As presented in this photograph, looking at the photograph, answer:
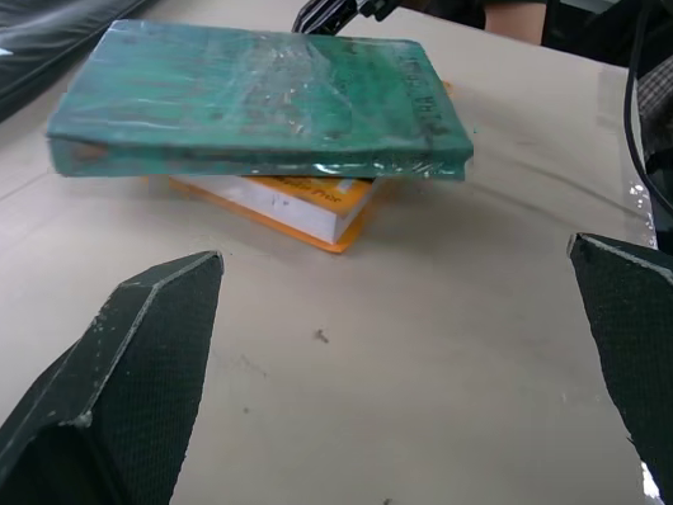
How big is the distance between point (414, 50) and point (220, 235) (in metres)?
0.220

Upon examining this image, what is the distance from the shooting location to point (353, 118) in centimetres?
30.7

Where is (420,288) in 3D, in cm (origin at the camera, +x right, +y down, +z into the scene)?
(4.7, 2.0, 28.0)

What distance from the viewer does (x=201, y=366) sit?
9.0cm

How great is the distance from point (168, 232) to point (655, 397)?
26.7cm

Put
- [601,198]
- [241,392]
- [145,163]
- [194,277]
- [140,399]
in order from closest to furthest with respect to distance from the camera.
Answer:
1. [140,399]
2. [194,277]
3. [241,392]
4. [145,163]
5. [601,198]

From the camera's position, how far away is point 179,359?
0.080 metres

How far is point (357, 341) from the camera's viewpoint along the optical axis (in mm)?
247

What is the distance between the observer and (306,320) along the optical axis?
0.256 meters

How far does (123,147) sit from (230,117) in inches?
2.46

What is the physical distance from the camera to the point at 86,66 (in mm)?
317

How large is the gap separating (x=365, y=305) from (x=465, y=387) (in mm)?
67

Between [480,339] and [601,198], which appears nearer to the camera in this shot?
[480,339]

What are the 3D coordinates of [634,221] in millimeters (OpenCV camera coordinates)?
(216, -23, 353)

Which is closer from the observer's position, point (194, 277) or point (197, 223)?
point (194, 277)

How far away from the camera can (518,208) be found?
349 mm

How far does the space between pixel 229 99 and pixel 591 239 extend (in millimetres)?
260

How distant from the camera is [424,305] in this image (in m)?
0.271

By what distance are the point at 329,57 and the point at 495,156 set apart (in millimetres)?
153

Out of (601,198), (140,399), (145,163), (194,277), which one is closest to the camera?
(140,399)

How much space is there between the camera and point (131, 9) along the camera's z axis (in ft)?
1.629

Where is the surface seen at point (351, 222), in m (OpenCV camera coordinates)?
(0.009, -0.019, 0.317)
